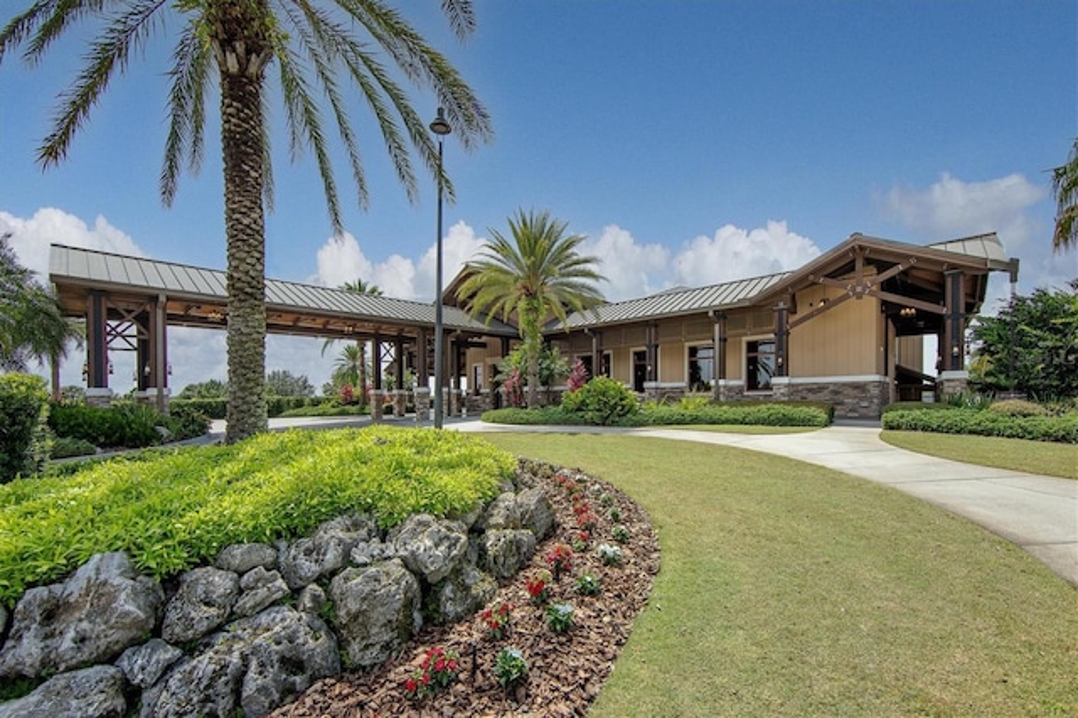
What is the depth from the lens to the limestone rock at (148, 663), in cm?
279.9
